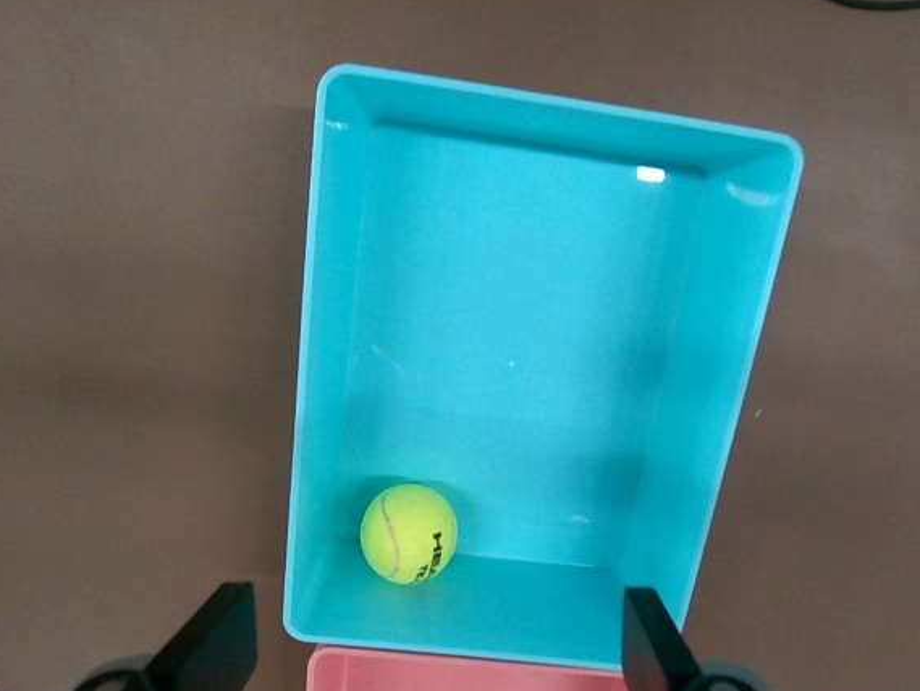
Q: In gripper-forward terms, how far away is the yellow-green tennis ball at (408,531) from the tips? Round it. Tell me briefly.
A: Roughly 23 cm ahead of the tips.
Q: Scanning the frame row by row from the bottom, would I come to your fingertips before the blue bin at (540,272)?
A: Yes.
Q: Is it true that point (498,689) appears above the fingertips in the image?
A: No.
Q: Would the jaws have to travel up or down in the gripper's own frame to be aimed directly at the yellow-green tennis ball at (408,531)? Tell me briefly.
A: Shift down.
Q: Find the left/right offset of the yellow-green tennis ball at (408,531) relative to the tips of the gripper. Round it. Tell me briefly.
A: Roughly 4 cm left for the yellow-green tennis ball at (408,531).
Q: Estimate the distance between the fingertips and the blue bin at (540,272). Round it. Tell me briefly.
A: roughly 29 cm
